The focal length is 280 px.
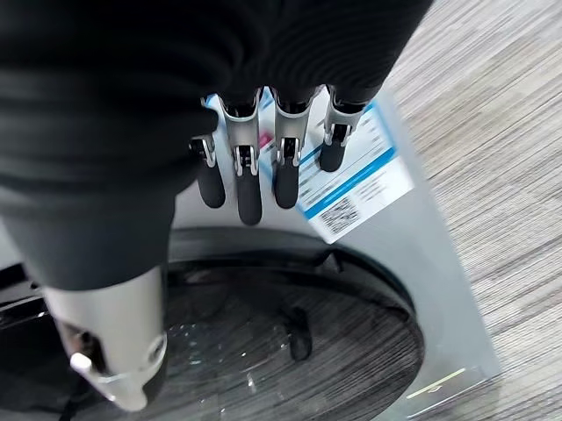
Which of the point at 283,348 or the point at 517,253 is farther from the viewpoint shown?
the point at 517,253

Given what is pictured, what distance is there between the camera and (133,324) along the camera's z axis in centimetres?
7.1

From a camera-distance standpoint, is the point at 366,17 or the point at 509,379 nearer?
the point at 366,17

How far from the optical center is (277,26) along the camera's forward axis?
56 millimetres

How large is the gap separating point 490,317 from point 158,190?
2.146ft

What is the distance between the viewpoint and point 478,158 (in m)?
0.715

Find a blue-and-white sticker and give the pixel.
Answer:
(361, 179)

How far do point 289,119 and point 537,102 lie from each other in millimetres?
934

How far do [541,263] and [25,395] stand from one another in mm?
771

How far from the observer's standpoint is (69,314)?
64mm

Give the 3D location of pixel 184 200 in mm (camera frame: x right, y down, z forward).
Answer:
(-50, -14, 169)

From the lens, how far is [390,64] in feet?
0.245

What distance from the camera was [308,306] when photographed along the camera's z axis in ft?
0.714

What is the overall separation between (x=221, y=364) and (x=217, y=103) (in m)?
0.224

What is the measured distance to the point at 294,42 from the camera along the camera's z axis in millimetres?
61

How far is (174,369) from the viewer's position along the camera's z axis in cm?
24.9

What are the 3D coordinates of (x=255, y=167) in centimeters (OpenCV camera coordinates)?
(-0.7, -3.1, 15.3)

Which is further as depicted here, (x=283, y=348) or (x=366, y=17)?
(x=283, y=348)
